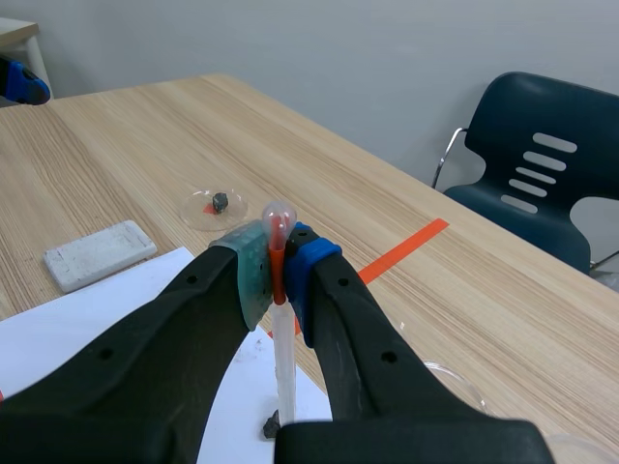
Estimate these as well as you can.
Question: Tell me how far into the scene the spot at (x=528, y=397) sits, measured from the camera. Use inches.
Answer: roughly 14.2in

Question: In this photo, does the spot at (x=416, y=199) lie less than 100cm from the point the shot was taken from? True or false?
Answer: true

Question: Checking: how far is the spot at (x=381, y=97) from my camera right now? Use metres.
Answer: roughly 1.106m

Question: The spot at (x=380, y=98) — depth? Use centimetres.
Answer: roughly 110.8cm

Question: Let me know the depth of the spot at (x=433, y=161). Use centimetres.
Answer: roughly 120.0cm

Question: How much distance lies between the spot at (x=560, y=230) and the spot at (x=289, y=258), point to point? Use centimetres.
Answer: roughly 115.3cm

